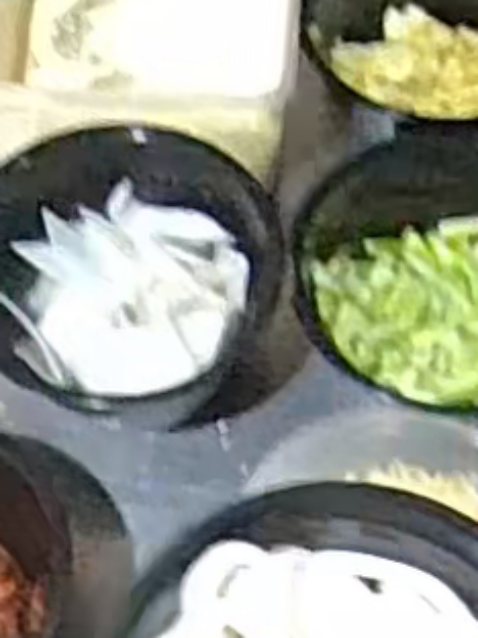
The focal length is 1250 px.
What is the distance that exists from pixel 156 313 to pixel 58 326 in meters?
0.053

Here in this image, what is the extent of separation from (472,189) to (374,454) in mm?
185

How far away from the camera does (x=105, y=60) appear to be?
2.805ft

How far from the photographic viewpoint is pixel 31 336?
26.97 inches

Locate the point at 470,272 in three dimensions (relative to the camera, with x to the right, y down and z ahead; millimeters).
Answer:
(132, -26, 715)

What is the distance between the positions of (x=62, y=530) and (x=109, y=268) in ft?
0.492

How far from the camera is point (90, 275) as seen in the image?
704 mm

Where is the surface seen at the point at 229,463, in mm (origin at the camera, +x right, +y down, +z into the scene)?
(-5, 81, 702)

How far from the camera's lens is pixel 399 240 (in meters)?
0.741

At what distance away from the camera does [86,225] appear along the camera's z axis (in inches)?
28.11

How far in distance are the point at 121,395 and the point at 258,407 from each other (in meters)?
0.078

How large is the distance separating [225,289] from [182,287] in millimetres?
25

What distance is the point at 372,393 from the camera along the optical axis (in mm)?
681

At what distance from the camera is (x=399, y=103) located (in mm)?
789

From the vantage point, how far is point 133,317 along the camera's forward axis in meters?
0.695

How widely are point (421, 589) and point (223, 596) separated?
7.4cm

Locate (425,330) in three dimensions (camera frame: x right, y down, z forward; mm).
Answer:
(103, 6, 693)

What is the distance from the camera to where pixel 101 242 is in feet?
2.334

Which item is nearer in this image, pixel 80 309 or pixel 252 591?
pixel 252 591
